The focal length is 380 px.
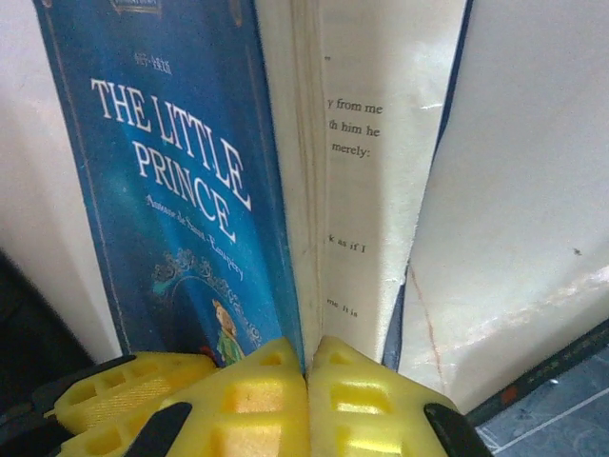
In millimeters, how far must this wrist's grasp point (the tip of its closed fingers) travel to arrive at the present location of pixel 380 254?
39

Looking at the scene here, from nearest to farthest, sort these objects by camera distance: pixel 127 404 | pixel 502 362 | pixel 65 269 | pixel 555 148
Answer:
pixel 555 148, pixel 502 362, pixel 127 404, pixel 65 269

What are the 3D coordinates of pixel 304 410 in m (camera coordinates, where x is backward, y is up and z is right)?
(-0.062, -0.030, 0.000)

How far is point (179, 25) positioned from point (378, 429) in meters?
0.11

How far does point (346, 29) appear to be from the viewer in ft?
0.30

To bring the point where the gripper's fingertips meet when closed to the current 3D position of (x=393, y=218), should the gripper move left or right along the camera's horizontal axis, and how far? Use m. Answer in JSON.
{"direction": "right", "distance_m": 0.025}

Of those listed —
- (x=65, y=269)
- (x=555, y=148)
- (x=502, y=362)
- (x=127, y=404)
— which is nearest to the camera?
(x=555, y=148)

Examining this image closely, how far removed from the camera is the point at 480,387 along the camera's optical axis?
0.386 feet

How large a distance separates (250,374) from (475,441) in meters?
0.04

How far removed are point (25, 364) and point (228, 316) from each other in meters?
0.18

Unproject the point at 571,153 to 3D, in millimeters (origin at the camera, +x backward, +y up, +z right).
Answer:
(-82, 17, 60)

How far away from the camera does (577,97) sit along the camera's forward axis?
0.256ft

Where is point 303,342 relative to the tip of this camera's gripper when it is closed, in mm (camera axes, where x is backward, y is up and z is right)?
(6, 7, -1)

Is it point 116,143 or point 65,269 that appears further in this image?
point 65,269

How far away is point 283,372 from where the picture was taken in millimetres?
74

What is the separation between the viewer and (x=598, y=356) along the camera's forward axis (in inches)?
3.64

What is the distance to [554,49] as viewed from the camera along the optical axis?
0.251ft

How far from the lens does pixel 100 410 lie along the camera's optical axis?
0.14 m

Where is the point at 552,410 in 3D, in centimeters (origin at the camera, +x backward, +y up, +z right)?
(-10.6, -5.2, 7.1)

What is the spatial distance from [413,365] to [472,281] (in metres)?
0.04

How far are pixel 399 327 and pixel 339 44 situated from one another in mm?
87

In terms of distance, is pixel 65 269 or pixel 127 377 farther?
pixel 65 269

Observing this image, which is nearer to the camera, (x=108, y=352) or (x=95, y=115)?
(x=95, y=115)

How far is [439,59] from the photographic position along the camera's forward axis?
0.285 feet

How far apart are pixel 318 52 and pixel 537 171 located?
0.06 metres

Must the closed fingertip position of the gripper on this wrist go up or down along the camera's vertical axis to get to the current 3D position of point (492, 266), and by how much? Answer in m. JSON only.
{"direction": "up", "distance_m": 0.023}

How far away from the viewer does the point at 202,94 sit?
0.363ft
